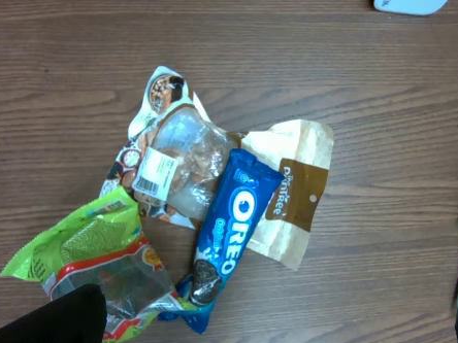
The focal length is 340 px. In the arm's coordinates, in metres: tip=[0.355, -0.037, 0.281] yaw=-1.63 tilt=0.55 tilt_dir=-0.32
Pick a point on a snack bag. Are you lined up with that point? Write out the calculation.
Snack bag: pixel (93, 250)
Spot straight below the gripper: (237, 238)
Error right in the picture ≈ -0.133 m
Error up in the picture ≈ -0.012 m
Picture right, in the arm's axes = (cos(yaw), sin(yaw)) = (cos(-1.63), sin(-1.63)) = (-0.059, -0.998)
Picture up, in the arm's axes = (-sin(yaw), cos(yaw)) = (0.998, -0.059)
Move = error right * picture right + error up * picture up = -0.133 * (-0.059, -0.998) + (-0.012) * (0.998, -0.059) = (-0.004, 0.133) m
Goal = tip + move = (0.355, -0.037) + (-0.004, 0.133) = (0.351, 0.096) m
Length of the move = sqrt((-0.004)^2 + 0.133^2) = 0.133 m
Lined up (within 0.02 m)? 0.133 >= 0.02, so no
